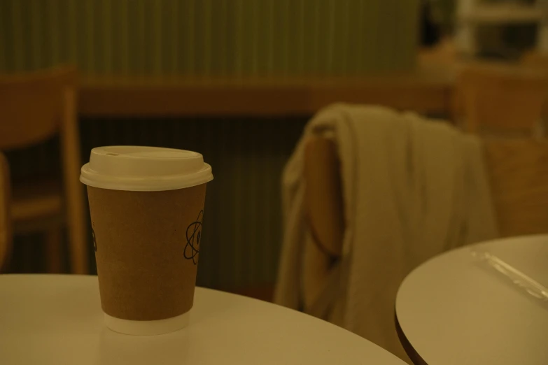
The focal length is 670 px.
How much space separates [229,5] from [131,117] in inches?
22.0

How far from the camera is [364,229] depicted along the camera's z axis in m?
1.26

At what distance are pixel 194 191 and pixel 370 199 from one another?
2.56 feet

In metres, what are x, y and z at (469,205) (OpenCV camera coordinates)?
(0.40, 0.05, 1.38)

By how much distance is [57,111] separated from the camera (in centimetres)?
192

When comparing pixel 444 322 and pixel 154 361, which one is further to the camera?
pixel 444 322

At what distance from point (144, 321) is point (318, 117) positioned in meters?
0.92

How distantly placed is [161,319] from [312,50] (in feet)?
7.18

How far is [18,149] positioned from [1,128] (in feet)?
2.35

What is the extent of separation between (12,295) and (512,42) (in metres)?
6.88

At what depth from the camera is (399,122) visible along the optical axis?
1.39 m

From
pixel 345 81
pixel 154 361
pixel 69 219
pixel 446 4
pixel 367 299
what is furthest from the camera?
pixel 446 4

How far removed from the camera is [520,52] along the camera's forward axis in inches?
246

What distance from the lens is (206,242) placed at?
2680 mm

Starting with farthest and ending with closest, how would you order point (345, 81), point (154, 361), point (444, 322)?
point (345, 81) > point (444, 322) > point (154, 361)

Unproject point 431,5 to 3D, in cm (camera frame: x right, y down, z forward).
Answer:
(174, -196, 741)

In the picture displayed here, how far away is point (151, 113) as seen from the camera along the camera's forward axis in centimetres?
219

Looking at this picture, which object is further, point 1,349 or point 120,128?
point 120,128

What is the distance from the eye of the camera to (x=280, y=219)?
108 inches

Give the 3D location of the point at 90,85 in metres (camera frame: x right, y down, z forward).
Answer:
(-0.59, -0.31, 2.14)

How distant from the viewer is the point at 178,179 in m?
0.51

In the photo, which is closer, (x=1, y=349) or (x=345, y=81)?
(x=1, y=349)

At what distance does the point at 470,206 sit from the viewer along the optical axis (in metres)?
1.38
